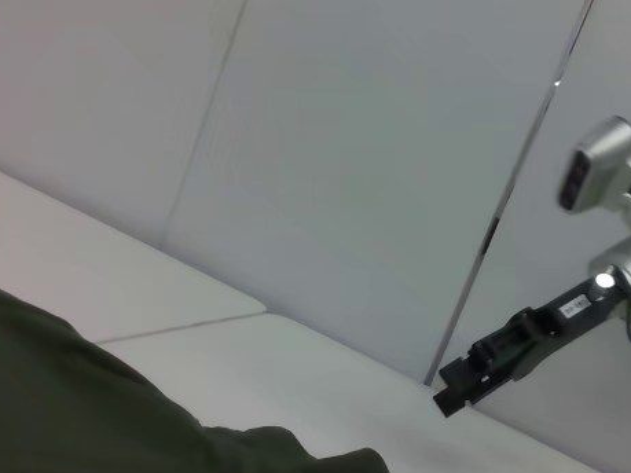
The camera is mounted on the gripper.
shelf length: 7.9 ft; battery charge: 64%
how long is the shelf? the shelf is 7.9 ft long.
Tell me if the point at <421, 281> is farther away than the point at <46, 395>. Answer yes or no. yes
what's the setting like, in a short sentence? it's a plain indoor space with pale panelled walls and a white surface in front of them.
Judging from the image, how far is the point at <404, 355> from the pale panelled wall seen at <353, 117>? 270 millimetres
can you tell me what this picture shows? a tilted view of a pale panelled wall and a white surface, with dark green fabric-like material at the lower left and a black and silver mechanical part at the right.
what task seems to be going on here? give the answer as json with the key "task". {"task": "unclear, no object is being handled in view"}
